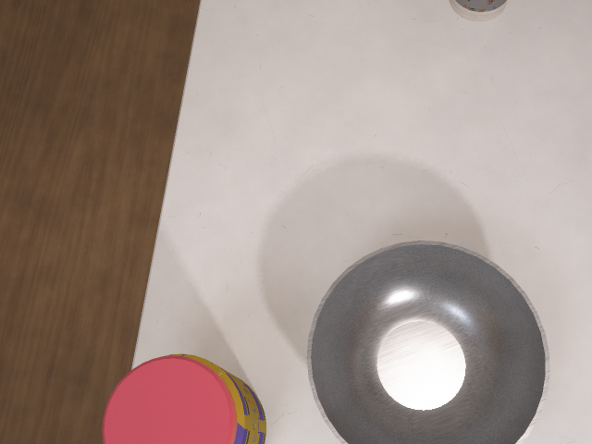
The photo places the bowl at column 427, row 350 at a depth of 55 cm.
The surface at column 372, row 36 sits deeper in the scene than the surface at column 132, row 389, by 21 cm.
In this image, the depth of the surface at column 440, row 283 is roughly 55 cm.
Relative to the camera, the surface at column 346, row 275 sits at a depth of 52 cm.
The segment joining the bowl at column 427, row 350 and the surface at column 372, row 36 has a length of 29 cm.
